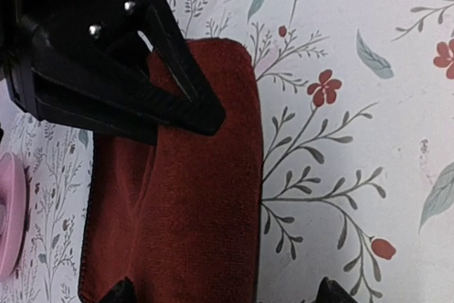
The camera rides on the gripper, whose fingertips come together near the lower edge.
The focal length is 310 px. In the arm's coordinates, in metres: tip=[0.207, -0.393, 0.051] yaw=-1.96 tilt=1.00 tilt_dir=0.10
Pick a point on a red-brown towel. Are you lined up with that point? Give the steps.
Red-brown towel: pixel (202, 227)
Where the gripper would land if it went straight down: (284, 286)
Gap right in the image ≈ -0.011 m
Gap up in the image ≈ 0.025 m
Image right, in the arm's axes = (cos(yaw), sin(yaw)) = (cos(-1.96), sin(-1.96)) = (-0.379, -0.925)
Image up, in the arm's axes = (-sin(yaw), cos(yaw)) = (0.925, -0.379)
Move = gap right · image right + gap up · image up = -0.011 · (-0.379, -0.925) + 0.025 · (0.925, -0.379) = (0.027, 0.001) m
New position = tip + move = (0.207, -0.393) + (0.027, 0.001) = (0.234, -0.392) m
Length of the move = √(0.027² + 0.001²) = 0.027 m
Lined up (within 0.02 m)? 0.027 ≥ 0.02, so no
